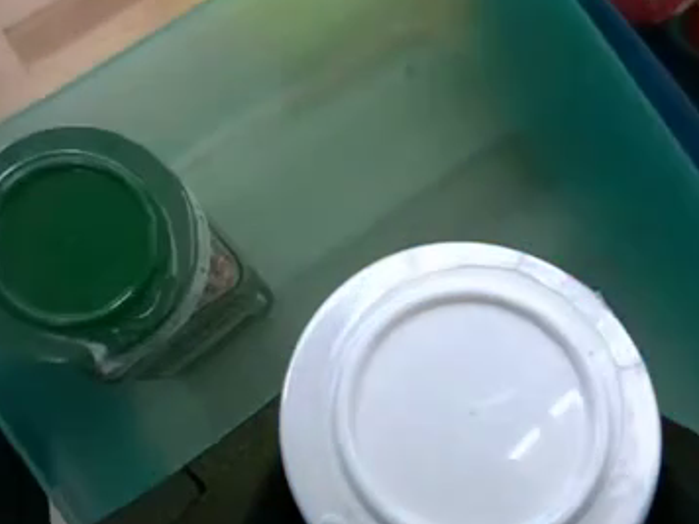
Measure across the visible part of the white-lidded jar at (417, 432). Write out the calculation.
Real span ≈ 4.4 cm
Edge pixels: (281, 432), (660, 432)
Apparent span = 660 − 281 = 379 px
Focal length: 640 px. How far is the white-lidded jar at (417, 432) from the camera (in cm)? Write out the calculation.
Distance = focal length × real span ÷ apparent span = 640 × 4.4 ÷ 379 = 7.4 cm
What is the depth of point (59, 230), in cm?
11.5
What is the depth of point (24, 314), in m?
0.112
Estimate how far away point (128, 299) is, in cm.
11.4
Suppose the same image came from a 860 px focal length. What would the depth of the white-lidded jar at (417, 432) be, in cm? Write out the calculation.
Distance = focal length × real span ÷ apparent span = 860 × 4.4 ÷ 379 = 10.0 cm
